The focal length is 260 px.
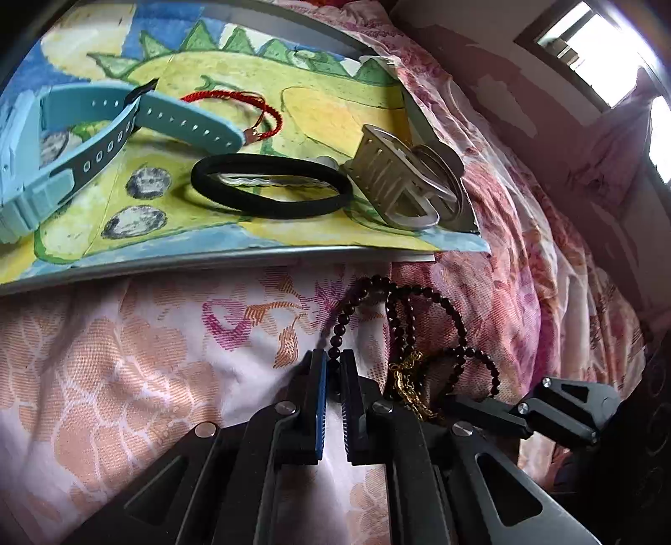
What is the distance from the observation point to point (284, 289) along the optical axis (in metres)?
0.099

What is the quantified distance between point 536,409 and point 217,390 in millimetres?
158

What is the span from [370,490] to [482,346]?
101 mm

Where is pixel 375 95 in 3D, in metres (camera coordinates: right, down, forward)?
(0.038, -0.172, 0.175)

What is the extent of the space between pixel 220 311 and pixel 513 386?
16.0 cm

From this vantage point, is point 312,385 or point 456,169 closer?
point 312,385

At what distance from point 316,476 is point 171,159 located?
0.460ft

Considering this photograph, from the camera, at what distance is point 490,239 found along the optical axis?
0.597 ft

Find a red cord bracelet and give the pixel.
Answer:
(243,96)

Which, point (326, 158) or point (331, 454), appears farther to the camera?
point (326, 158)

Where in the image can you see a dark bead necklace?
(448, 303)

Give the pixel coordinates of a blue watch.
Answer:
(63, 167)

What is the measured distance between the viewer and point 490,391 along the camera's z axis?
12.1cm

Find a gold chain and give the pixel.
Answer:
(400, 382)

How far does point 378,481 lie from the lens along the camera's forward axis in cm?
9.9

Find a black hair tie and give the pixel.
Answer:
(273, 184)

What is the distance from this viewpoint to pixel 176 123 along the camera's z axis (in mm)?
73

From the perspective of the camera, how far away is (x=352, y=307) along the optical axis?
0.403 feet

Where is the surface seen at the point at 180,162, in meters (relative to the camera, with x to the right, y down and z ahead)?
(-0.062, -0.054, 0.083)

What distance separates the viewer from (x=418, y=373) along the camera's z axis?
0.132 metres

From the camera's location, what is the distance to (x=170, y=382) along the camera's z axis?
0.063 m

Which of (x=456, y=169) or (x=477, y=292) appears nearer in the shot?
(x=456, y=169)

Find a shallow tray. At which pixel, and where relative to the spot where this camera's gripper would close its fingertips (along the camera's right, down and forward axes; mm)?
(209, 261), offset (-30, -42, -72)
